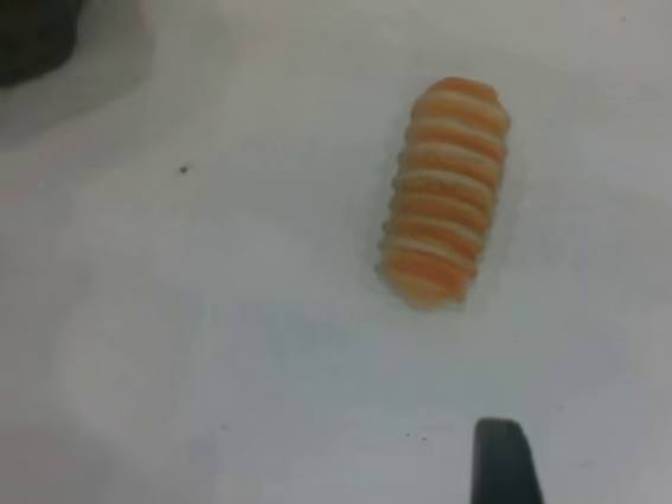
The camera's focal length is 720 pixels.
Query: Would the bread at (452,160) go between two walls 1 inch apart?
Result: No
